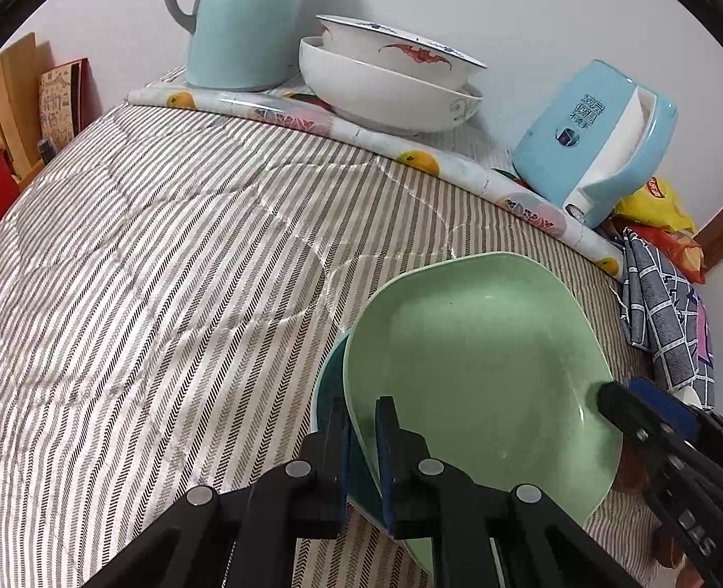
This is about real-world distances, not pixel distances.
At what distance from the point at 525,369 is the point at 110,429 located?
223mm

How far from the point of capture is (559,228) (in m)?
0.27

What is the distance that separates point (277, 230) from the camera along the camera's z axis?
7.93 inches

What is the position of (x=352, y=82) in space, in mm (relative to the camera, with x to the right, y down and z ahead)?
(-7, -175, 220)

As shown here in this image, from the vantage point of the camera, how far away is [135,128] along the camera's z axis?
0.23 metres

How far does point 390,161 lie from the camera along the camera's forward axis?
0.896 feet

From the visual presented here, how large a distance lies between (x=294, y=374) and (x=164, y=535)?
0.11 metres

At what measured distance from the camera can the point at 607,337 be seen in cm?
24.6

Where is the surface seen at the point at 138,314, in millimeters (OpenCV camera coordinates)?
(-126, 8, 147)

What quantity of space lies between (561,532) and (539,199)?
0.994 feet

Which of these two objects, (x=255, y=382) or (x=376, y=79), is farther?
(x=376, y=79)

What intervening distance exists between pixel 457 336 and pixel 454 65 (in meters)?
0.23

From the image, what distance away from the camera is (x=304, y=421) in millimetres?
144

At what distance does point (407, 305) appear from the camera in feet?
0.47

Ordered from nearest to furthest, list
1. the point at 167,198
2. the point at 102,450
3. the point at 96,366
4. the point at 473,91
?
the point at 102,450, the point at 96,366, the point at 167,198, the point at 473,91

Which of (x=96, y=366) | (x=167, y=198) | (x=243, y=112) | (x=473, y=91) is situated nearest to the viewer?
(x=96, y=366)

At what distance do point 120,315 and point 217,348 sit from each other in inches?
2.58

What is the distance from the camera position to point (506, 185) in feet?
0.88

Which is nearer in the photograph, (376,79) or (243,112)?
(376,79)

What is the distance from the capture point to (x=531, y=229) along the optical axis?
0.29 meters

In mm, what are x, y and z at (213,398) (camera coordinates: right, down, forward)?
(-72, 49, 137)

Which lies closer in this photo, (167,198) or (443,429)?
(443,429)

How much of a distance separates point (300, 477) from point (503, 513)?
52mm
